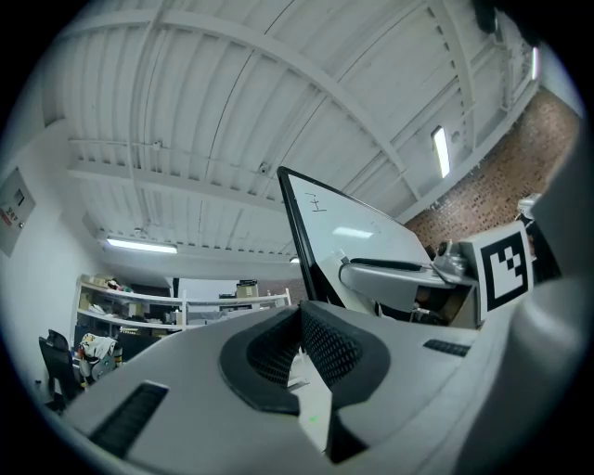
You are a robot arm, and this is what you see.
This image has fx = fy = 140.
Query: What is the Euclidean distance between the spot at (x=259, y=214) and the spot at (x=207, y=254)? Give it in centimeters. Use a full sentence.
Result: distance from the spot at (x=259, y=214) to the spot at (x=207, y=254) is roughly 140 cm
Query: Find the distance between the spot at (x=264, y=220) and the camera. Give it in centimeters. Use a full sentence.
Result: From the lens, the spot at (x=264, y=220) is about 210 cm away.
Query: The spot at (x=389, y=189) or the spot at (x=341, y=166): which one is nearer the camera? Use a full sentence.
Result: Of the spot at (x=389, y=189) and the spot at (x=341, y=166), the camera is closer to the spot at (x=341, y=166).
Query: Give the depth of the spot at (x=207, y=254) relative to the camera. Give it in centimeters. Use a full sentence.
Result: In this image, the depth of the spot at (x=207, y=254) is roughly 238 cm.
